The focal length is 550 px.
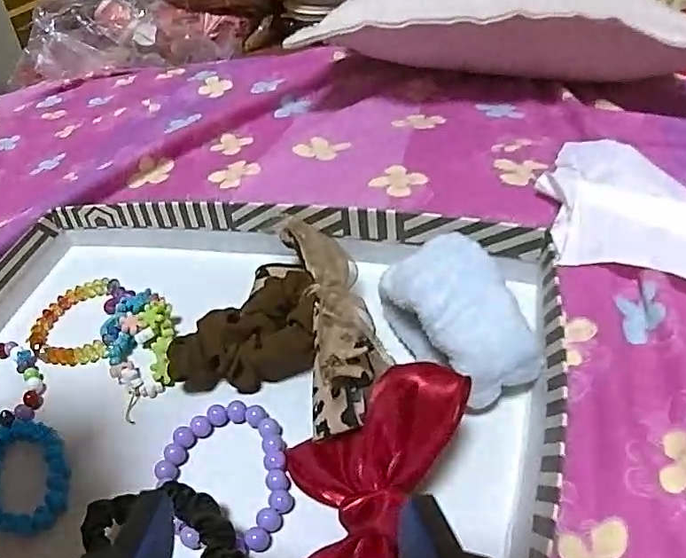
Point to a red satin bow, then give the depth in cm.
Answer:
(378, 496), 18.0 cm

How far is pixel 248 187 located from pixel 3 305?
19.6 centimetres

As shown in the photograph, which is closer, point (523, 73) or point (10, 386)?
point (10, 386)

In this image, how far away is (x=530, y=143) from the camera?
1.376ft

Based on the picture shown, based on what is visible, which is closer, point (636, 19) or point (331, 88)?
point (636, 19)

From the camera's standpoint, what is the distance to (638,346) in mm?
248

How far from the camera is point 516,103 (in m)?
0.486

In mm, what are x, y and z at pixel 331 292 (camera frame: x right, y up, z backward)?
(-5, -6, -249)

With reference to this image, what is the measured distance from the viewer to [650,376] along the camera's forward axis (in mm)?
233

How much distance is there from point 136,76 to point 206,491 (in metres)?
0.692

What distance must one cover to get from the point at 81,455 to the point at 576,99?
1.551 feet

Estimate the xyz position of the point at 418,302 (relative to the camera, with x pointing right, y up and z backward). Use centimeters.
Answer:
(3.2, -1.0, -22.9)

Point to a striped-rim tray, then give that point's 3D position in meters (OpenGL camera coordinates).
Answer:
[550, 381], at (0.086, -0.039, -0.209)

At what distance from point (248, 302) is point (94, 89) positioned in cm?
60.7

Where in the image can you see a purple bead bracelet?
(222, 474)

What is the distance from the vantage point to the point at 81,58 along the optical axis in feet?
2.524

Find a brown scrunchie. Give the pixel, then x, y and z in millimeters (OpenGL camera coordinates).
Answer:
(258,336), at (-40, -27, -251)

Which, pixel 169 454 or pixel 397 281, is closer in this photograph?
pixel 169 454

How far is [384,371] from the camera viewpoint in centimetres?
21.6

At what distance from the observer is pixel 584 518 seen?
0.601 feet

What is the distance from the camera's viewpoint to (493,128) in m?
0.446
